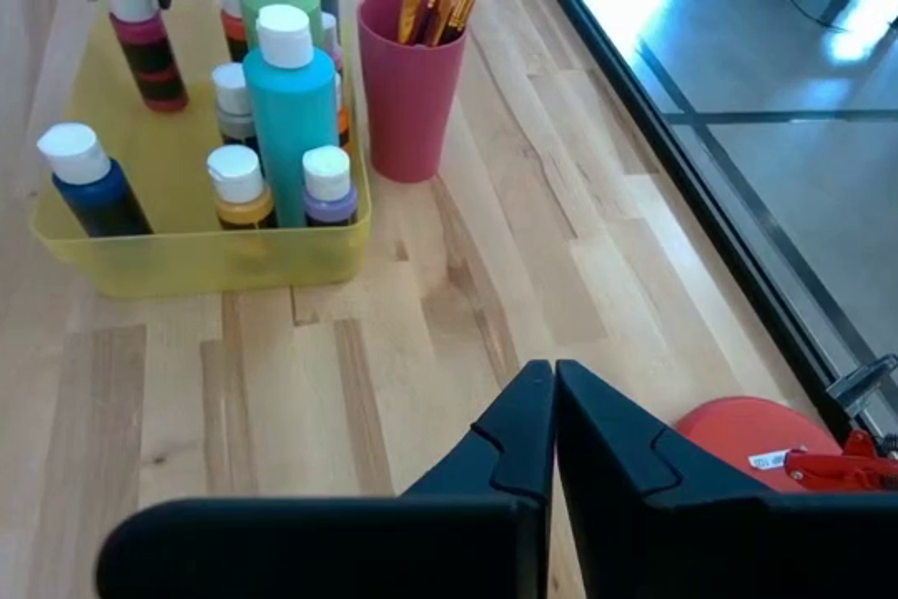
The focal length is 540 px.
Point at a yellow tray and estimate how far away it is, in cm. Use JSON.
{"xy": [200, 258], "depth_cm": 33.0}
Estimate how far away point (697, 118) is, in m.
2.147
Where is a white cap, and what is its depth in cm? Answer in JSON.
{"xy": [70, 147], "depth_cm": 28.6}
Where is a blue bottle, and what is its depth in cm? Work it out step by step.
Pixel: (288, 67)
Edge pixels: (256, 121), (334, 106)
Apparent size = √((334 - 256)² + (121 - 106)²) = 79 px
Actual size ≈ 4.6 cm
Depth = focal length × actual size / apparent size = 540 × 4.6 / 79 = 31.4 cm
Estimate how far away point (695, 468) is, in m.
0.065
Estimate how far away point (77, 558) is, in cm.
26.9
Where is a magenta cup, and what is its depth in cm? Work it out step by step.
Pixel: (409, 72)
Edge pixels: (365, 91), (454, 91)
Apparent size = 454 - 365 = 89 px
Actual size ≈ 6.5 cm
Depth = focal length × actual size / apparent size = 540 × 6.5 / 89 = 39.4 cm
